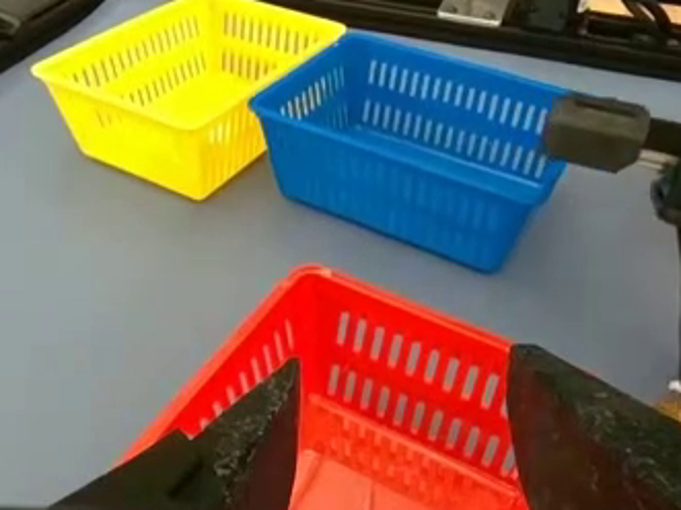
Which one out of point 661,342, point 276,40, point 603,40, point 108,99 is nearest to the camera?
point 661,342

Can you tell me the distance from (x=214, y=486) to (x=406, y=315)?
0.168 metres

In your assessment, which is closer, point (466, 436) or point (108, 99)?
point (466, 436)

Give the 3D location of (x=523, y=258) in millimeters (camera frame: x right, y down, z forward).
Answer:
(93, 2, 339)

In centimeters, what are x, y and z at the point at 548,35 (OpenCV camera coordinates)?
(15.7, -16.6, 50.7)

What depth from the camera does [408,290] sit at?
1.040 ft

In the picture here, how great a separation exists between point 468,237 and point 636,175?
15.1 cm

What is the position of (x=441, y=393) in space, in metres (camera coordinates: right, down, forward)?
(0.035, 0.049, 0.235)

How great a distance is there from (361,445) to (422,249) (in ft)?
0.401

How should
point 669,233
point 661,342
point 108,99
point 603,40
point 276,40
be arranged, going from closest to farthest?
point 661,342, point 108,99, point 669,233, point 276,40, point 603,40

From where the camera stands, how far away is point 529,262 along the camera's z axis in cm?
33.7

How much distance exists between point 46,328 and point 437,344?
173 millimetres

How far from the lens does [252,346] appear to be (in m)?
0.217

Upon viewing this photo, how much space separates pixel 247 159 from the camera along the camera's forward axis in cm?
38.0

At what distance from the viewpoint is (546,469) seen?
0.282ft

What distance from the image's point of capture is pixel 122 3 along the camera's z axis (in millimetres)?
565

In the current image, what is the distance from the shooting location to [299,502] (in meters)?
0.230

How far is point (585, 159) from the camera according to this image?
23.3 centimetres

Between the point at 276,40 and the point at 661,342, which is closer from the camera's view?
the point at 661,342

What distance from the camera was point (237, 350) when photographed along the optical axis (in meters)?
0.210

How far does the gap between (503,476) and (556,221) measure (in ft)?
0.557

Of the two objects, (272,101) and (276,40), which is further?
(276,40)

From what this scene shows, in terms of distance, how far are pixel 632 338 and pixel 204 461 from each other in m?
0.275
